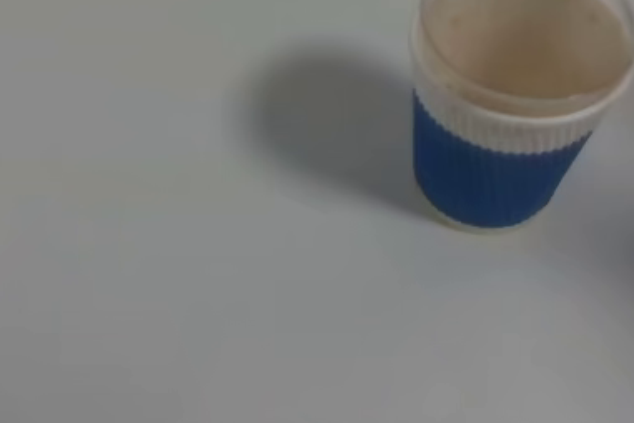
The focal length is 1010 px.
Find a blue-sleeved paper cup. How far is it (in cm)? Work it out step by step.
Location: (516, 102)
Opposite edges: (415, 86), (626, 86)
Size in pixels = 626 - 415 = 211 px
True size ≈ 6.9 cm
Distance from the camera = focal length × true size / size in pixels = 1010 × 6.9 / 211 = 33.0 cm
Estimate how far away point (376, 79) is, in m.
0.456
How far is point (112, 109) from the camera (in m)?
0.447
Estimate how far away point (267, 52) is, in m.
0.467
